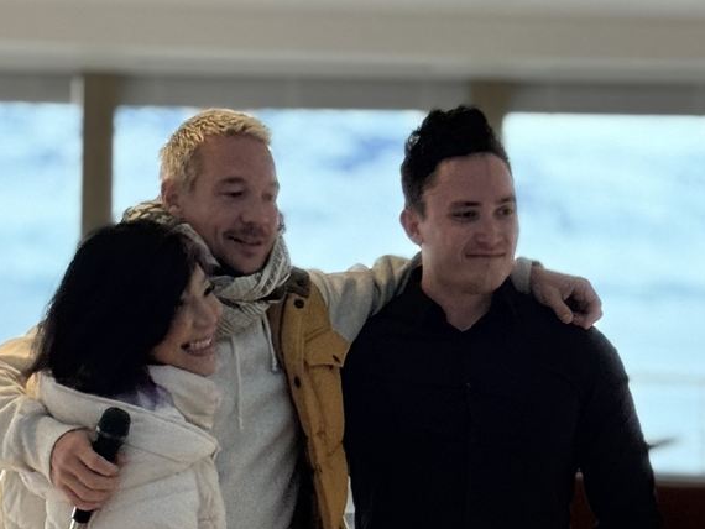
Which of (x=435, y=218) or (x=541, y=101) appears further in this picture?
(x=541, y=101)

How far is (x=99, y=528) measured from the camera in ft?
8.34

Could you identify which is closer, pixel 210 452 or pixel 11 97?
pixel 210 452

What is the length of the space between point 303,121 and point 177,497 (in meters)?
5.36

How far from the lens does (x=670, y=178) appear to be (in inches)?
314

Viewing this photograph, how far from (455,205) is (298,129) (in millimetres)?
4963

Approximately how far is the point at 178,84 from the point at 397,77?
2.69 feet

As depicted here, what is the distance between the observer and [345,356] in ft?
9.80

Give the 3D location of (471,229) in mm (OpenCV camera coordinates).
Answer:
(168, -49, 2930)

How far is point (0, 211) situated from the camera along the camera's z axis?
26.3 feet

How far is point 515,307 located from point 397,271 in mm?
241

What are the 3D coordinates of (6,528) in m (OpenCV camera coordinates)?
(-0.46, 0.35, 2.73)

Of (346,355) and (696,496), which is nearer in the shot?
(346,355)

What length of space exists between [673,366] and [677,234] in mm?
516

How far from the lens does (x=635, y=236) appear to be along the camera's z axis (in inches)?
318

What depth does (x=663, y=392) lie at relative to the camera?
26.6ft

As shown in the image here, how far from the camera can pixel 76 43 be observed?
7108 mm

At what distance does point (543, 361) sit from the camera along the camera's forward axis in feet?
9.77

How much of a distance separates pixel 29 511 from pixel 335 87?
5235mm

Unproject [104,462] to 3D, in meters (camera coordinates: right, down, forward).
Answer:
(-0.30, 0.24, 2.50)

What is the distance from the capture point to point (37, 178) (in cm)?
795
